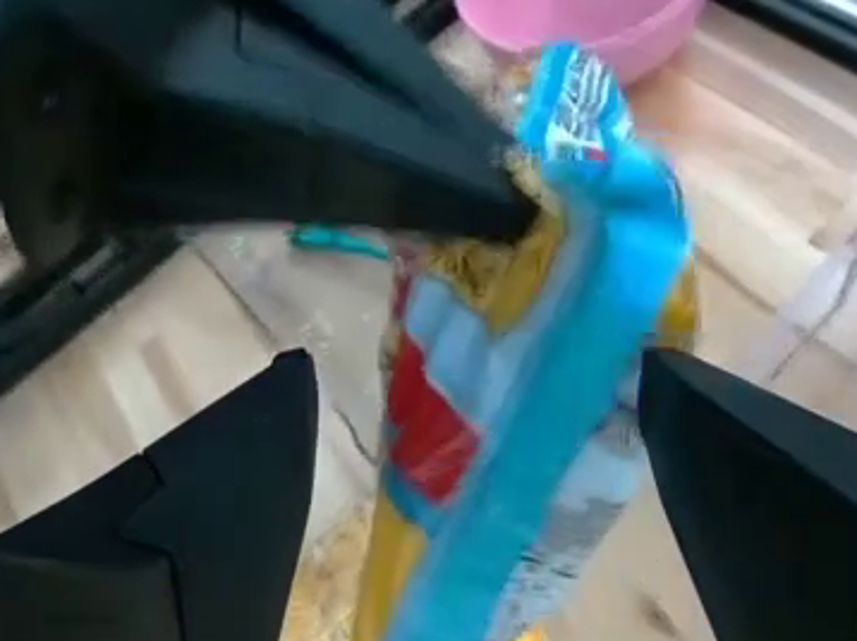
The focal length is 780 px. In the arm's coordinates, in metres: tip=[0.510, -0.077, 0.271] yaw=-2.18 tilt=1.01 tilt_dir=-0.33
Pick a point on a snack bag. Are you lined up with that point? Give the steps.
Snack bag: pixel (535, 336)
Spot straight below the gripper: (506, 407)
Offset right in the image ≈ 0.006 m
Offset up in the image ≈ 0.009 m
Image right, in the arm's axes = (cos(yaw), sin(yaw)) = (cos(-2.18), sin(-2.18)) = (-0.572, -0.820)
Image up, in the arm's axes = (-sin(yaw), cos(yaw)) = (0.820, -0.572)
Move = offset right × image right + offset up × image up = 0.006 × (-0.572, -0.820) + 0.009 × (0.820, -0.572) = (0.004, -0.010) m
Target = tip + move = (0.510, -0.077) + (0.004, -0.010) = (0.514, -0.087) m
Distance to move = √(0.004² + (-0.010)²) = 0.011 m
Lined up (within 0.02 m)? 0.011 < 0.02, so yes
